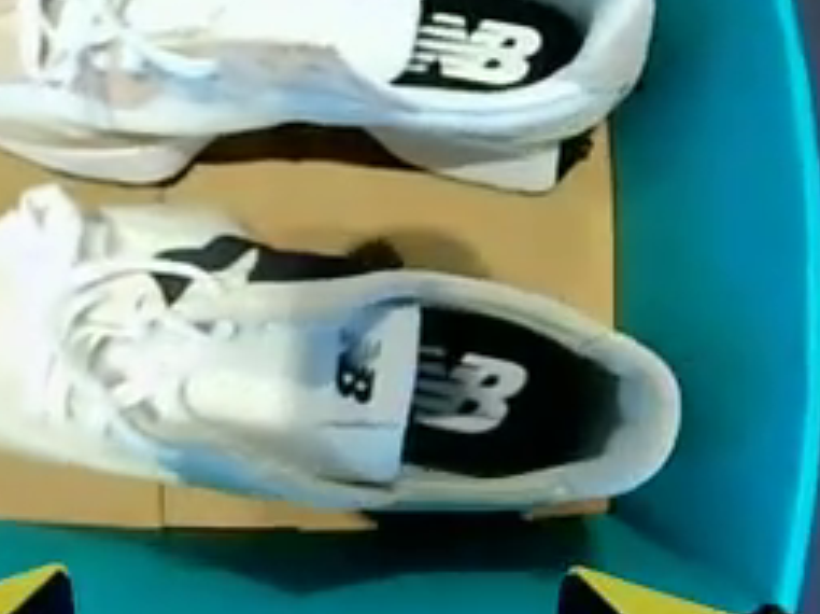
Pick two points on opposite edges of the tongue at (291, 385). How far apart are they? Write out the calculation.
Real size ≈ 6.6 cm
Endpoints: (192, 377), (411, 396)
Size in the image = √((411 − 192)² + (396 − 377)²) = 220 px
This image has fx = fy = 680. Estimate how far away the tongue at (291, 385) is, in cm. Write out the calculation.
Depth = focal length × real size / size in the image = 680 × 6.6 / 220 = 20.4 cm
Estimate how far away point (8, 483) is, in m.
0.288
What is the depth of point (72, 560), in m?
0.245
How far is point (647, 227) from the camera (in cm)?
26.7
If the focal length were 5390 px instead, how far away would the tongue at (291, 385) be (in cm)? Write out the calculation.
Depth = focal length × real size / size in the image = 5390 × 6.6 / 220 = 161.7 cm
